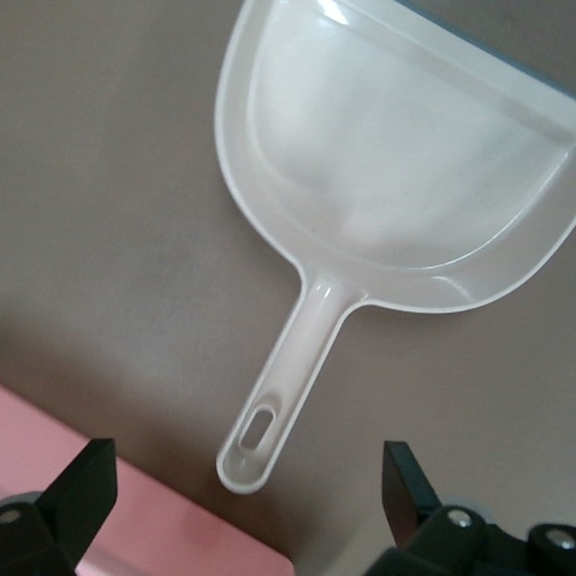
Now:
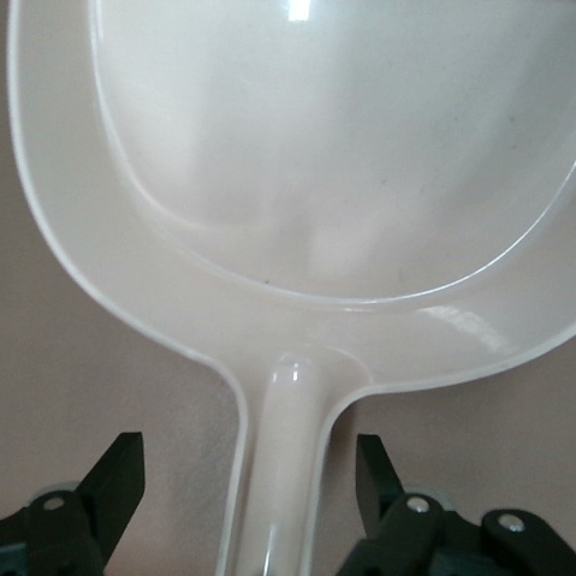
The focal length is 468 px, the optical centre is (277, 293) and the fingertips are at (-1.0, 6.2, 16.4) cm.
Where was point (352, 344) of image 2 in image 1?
[359, 279]
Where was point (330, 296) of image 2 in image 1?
[347, 251]
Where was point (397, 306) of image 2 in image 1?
[386, 268]
